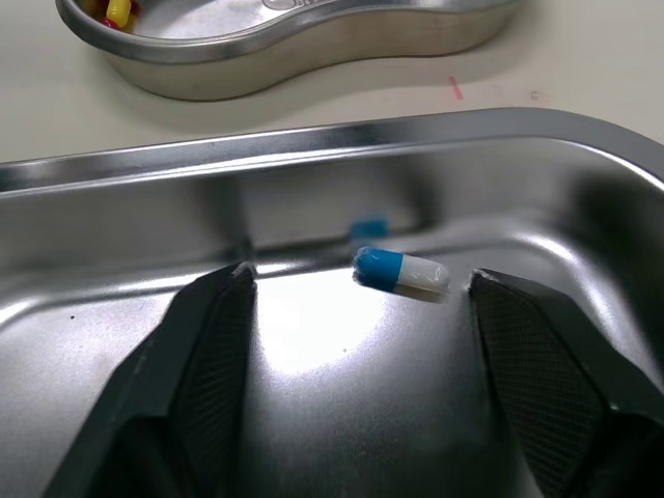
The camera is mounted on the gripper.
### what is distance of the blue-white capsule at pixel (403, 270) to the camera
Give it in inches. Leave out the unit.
4.0

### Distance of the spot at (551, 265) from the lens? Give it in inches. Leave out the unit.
4.1

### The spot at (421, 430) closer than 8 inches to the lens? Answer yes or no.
yes

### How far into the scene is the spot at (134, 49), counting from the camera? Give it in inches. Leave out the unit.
4.7

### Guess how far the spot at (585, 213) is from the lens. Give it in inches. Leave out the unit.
3.9

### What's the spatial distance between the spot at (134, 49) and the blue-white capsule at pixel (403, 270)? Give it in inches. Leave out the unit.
4.0

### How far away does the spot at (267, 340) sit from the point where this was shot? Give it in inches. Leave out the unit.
3.8

